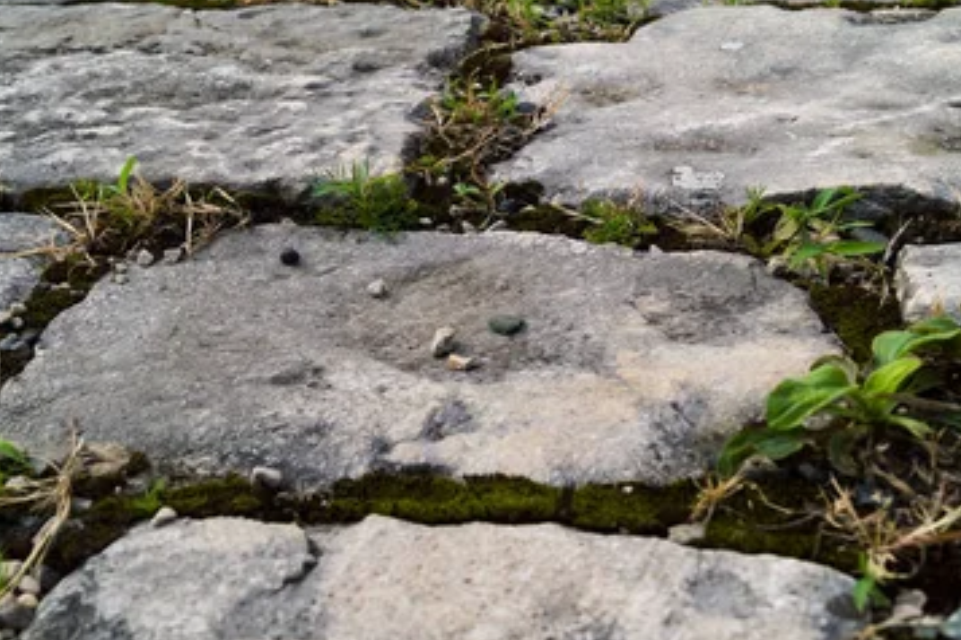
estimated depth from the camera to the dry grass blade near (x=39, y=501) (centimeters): 50.4
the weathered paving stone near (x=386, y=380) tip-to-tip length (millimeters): 299
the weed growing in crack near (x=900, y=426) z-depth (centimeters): 48.3
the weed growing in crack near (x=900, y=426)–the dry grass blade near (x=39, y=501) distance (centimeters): 27.9
